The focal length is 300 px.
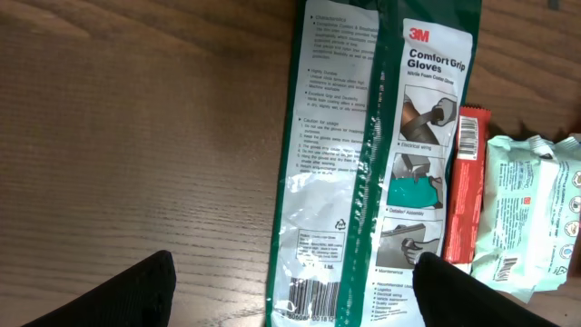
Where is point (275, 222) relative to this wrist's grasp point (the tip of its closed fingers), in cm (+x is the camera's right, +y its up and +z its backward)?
(-1.2, -1.0, -12.0)

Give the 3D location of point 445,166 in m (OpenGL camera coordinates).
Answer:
(0.113, -0.002, -0.218)

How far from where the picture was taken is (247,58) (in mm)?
203

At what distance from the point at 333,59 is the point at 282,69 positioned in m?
0.036

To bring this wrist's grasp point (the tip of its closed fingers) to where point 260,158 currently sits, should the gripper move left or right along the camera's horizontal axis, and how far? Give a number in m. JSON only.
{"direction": "left", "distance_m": 0.022}

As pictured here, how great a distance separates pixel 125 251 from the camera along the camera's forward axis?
0.208 m

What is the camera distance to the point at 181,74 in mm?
198

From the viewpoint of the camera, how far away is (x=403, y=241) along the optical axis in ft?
0.715

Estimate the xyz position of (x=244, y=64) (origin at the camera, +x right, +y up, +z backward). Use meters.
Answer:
(-0.033, 0.069, -0.203)

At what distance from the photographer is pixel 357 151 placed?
8.14 inches

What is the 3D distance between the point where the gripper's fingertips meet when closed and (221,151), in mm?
130

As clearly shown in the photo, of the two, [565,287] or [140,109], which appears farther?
[565,287]

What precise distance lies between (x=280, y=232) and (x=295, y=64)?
0.119m

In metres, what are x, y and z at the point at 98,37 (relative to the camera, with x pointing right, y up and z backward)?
(-0.126, 0.081, -0.189)

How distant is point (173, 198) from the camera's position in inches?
8.19

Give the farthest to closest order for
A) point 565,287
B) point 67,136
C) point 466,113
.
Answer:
point 565,287 → point 466,113 → point 67,136

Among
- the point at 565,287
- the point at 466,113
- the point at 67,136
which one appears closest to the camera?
the point at 67,136

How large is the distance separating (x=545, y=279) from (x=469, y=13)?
0.714ft

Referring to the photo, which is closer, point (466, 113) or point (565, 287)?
point (466, 113)

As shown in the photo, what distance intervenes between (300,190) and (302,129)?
4.3cm

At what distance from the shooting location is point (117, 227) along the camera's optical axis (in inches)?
8.09

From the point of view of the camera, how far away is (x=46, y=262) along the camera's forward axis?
0.202 metres

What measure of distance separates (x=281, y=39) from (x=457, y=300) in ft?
0.606

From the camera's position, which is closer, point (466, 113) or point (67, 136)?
point (67, 136)

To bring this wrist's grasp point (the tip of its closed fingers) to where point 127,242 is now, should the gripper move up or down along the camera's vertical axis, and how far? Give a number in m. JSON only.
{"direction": "down", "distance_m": 0.022}

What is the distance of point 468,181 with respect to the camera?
22.4 centimetres

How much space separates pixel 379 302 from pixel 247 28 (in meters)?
0.222
